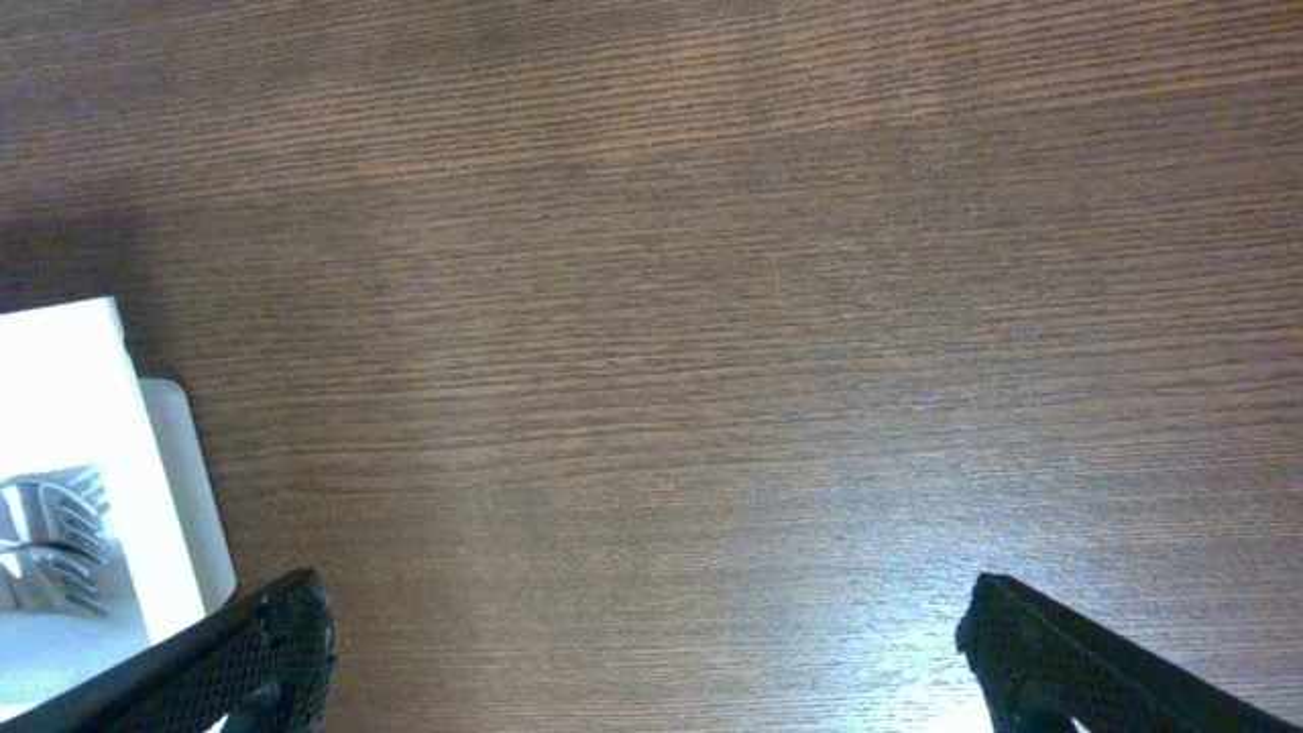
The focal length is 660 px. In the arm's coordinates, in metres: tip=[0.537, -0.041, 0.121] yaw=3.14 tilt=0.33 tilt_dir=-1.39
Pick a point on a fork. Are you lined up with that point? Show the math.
Fork: at (43, 571)
Spot straight below the gripper: (671, 428)
Gap right in the image ≈ -0.222 m
Gap up in the image ≈ -0.054 m
Image right, in the arm's axes = (cos(yaw), sin(yaw)) = (cos(3.14), sin(3.14)) = (-1.000, 0.002)
Image up, in the arm's axes = (-sin(yaw), cos(yaw)) = (-0.002, -1.000)
Move = gap right × image right + gap up × image up = -0.222 × (-1.000, 0.002) + (-0.054) × (-0.002, -1.000) = (0.222, 0.054) m
Goal = tip + move = (0.537, -0.041) + (0.222, 0.054) = (0.759, 0.013) m
Length of the move = √(0.222² + 0.054²) = 0.228 m
Lined up (within 0.02 m)? 0.228 ≥ 0.02, so no
